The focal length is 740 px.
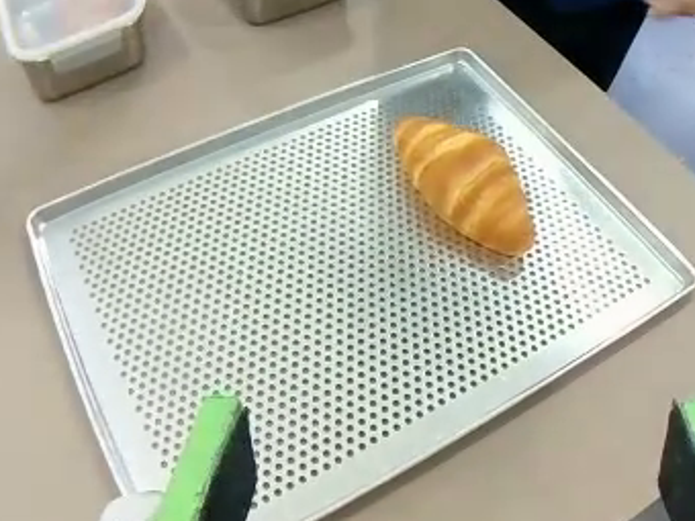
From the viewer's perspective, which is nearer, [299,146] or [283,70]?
[299,146]

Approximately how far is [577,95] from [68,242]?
0.443 meters

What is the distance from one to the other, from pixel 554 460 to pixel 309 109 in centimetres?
34.3

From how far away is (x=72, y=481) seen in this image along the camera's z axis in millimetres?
431

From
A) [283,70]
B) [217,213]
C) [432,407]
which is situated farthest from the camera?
[283,70]

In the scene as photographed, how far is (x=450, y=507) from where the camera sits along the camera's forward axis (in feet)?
1.361

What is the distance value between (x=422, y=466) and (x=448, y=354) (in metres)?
0.079

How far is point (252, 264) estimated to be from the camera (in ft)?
1.710

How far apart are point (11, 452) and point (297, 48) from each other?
428 millimetres

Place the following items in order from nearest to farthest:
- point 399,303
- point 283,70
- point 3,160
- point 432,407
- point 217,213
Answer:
point 432,407, point 399,303, point 217,213, point 3,160, point 283,70

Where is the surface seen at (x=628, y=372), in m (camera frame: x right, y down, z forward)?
(0.182, 0.076, 0.459)

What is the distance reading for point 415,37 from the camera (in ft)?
2.206

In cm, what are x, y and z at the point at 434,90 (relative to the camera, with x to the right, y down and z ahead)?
(7.3, -14.6, 62.5)

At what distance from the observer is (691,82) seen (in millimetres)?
1938

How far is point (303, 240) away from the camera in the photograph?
532 millimetres

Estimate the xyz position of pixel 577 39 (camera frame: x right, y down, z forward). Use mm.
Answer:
(282, -274, 859)

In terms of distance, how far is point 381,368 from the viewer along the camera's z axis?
1.540 feet

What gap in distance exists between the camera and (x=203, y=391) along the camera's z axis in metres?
0.465

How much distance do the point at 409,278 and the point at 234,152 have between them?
18.4cm

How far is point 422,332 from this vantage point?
1.587 ft

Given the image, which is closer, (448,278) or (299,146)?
(448,278)

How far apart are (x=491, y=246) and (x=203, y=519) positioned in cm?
41.2
